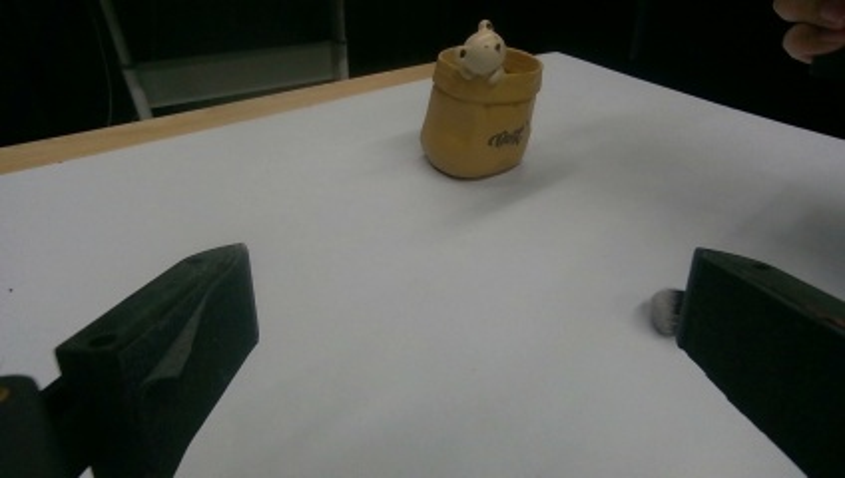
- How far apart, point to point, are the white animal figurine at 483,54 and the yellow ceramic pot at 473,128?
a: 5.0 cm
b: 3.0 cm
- a
